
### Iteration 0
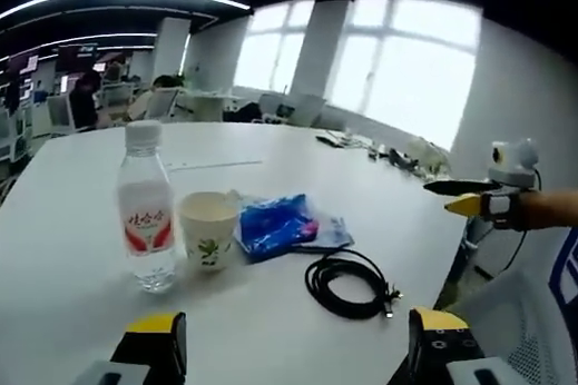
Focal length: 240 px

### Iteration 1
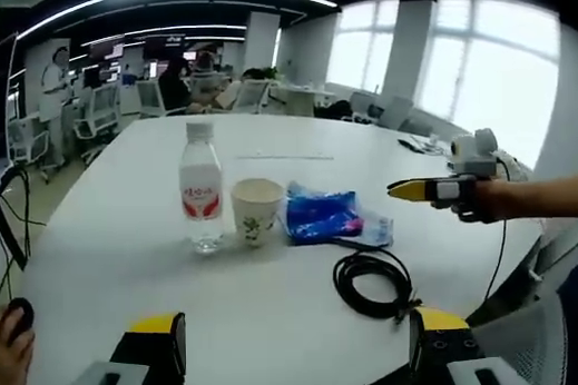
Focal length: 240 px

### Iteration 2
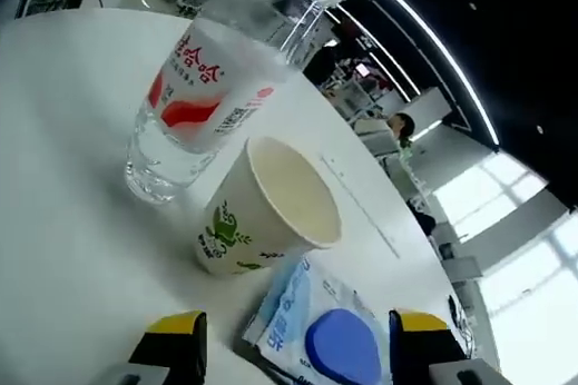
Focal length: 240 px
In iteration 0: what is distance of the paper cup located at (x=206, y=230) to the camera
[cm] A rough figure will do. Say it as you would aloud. twenty-four centimetres
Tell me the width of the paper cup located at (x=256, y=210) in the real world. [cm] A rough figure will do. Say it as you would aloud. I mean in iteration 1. six centimetres
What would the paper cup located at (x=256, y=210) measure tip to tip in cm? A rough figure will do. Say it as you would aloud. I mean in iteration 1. ten centimetres
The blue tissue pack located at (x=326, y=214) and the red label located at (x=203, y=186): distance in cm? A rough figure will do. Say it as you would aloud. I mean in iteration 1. twenty-one centimetres
